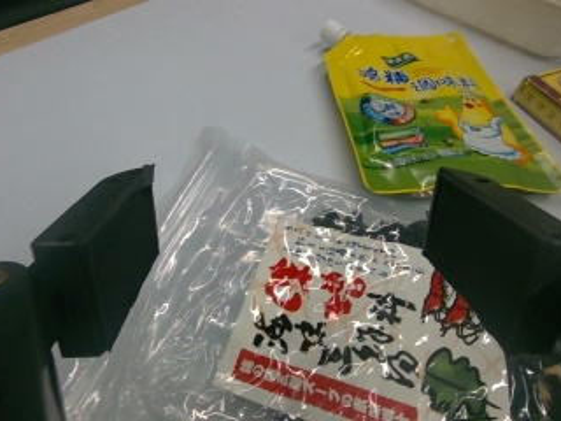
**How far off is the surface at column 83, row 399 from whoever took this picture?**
~0.168 m.

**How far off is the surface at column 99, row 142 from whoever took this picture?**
~0.264 m.

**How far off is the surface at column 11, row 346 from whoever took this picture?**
~0.053 m.

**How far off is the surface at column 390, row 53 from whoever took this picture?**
~0.353 m.

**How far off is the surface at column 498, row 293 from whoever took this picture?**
~0.084 m.

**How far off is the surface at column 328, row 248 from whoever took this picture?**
~0.211 m.

